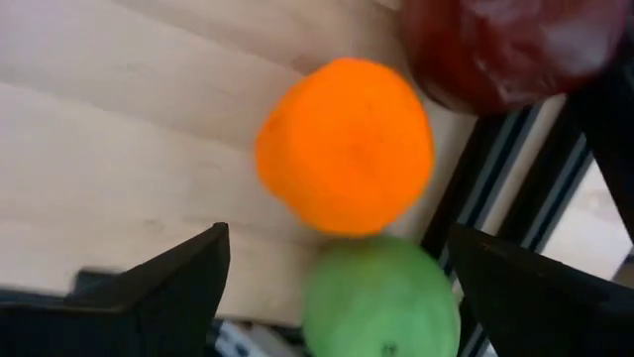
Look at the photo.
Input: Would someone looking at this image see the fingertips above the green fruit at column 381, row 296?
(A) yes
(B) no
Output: (A)
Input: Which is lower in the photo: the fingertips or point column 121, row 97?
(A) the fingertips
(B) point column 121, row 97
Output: (A)
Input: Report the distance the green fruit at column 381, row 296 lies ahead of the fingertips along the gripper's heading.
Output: 1.9 cm
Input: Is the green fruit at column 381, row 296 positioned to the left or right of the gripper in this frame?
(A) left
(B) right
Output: (B)
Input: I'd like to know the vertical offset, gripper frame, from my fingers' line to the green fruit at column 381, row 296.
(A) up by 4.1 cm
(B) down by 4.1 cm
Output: (B)
